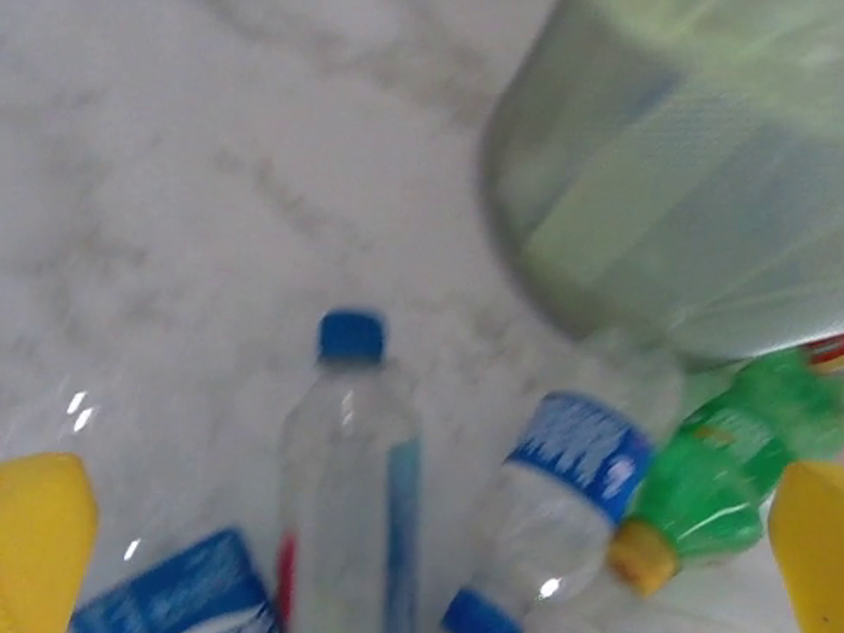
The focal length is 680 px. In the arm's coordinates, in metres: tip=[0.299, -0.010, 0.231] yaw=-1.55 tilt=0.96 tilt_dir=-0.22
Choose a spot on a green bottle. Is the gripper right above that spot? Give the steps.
Green bottle: pixel (782, 414)
Spot straight below the gripper: (260, 543)
Gap right in the picture ≈ 0.236 m
Gap up in the picture ≈ 0.063 m
Picture right, in the arm's axes = (cos(yaw), sin(yaw)) = (cos(-1.55), sin(-1.55)) = (0.021, -1.000)
Picture up, in the arm's axes = (-sin(yaw), cos(yaw)) = (1.000, 0.021)
Move = gap right × picture right + gap up × picture up = 0.236 × (0.021, -1.000) + 0.063 × (1.000, 0.021) = (0.068, -0.235) m
New position = tip + move = (0.299, -0.010) + (0.068, -0.235) = (0.367, -0.245) m
Length of the move = √(0.068² + (-0.235)²) = 0.245 m
Lined up (within 0.02 m)? 0.245 ≥ 0.02, so no
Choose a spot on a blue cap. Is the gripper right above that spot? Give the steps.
Blue cap: pixel (475, 621)
Spot straight below the gripper: (260, 543)
Gap right in the picture ≈ 0.083 m
Gap up in the picture ≈ -0.029 m
Picture right, in the arm's axes = (cos(yaw), sin(yaw)) = (cos(-1.55), sin(-1.55)) = (0.021, -1.000)
Picture up, in the arm's axes = (-sin(yaw), cos(yaw)) = (1.000, 0.021)
Move = gap right × picture right + gap up × picture up = 0.083 × (0.021, -1.000) + (-0.029) × (1.000, 0.021) = (-0.027, -0.084) m
New position = tip + move = (0.299, -0.010) + (-0.027, -0.084) = (0.272, -0.094) m
Length of the move = √((-0.027)² + (-0.084)²) = 0.088 m
Lined up (within 0.02 m)? 0.088 ≥ 0.02, so no
